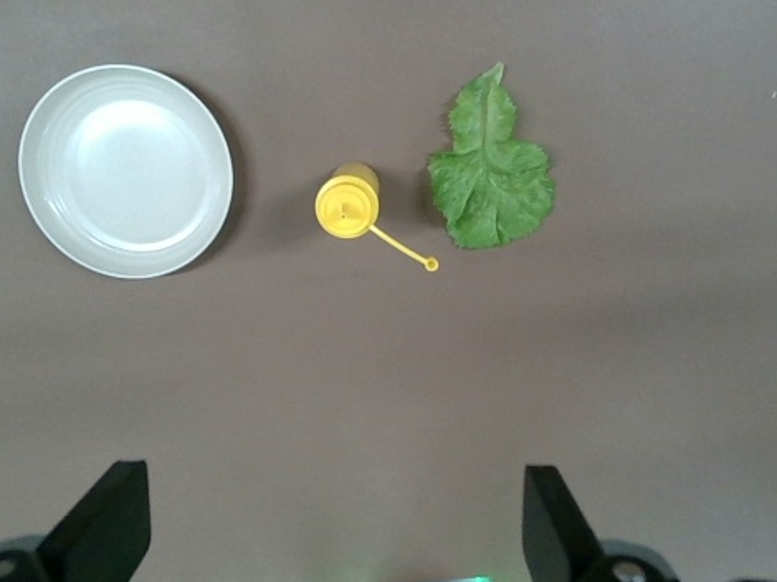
(1) If the lettuce leaf were moved to the other side of the mustard bottle located at x=347, y=202, which way would it travel in the picture, right or left?
Solution: left
(2) If a vertical crop line were drawn between the mustard bottle located at x=347, y=202 and the lettuce leaf, which side, left or right, should you keep to retain the mustard bottle located at x=347, y=202?
Solution: left
